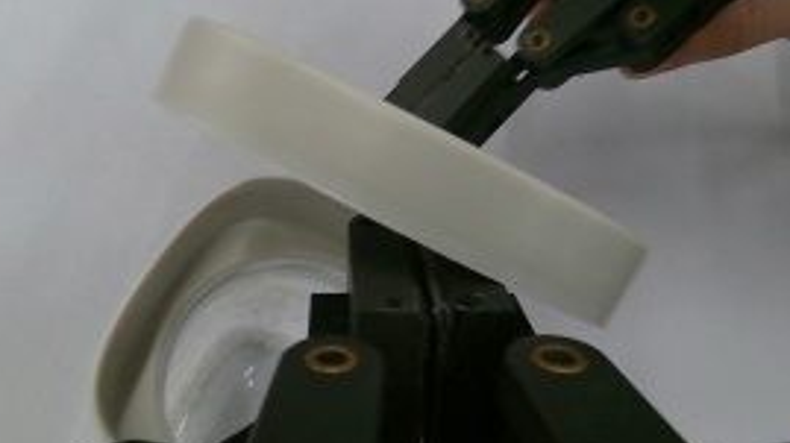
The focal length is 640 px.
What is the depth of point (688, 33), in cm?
14.6
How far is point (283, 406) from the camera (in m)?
0.068
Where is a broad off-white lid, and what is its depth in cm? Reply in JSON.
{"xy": [395, 168], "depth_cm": 9.0}
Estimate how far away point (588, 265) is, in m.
0.089
